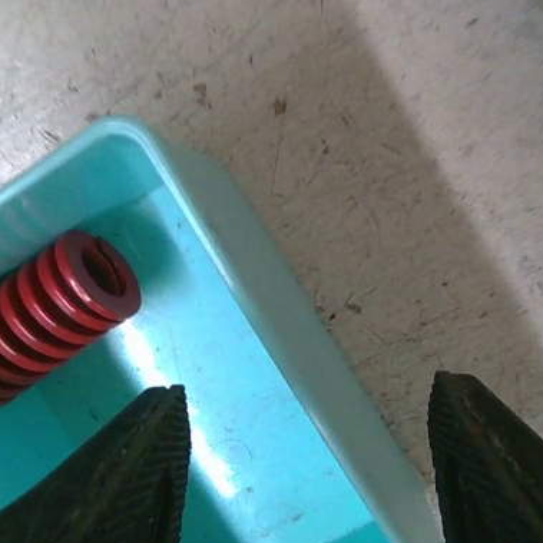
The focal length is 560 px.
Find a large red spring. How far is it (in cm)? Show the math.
Pixel: (76, 290)
Edge pixels: (5, 280), (62, 361)
Apparent span = √((62 - 5)² + (361 - 280)²) = 99 px
Physical span ≈ 2.7 cm
Distance = focal length × physical span / apparent span = 560 × 2.7 / 99 = 15.3 cm
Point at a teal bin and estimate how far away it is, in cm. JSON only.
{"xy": [300, 474], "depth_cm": 17.9}
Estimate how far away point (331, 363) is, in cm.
14.6
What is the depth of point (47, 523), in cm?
5.3
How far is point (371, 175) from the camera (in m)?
0.16
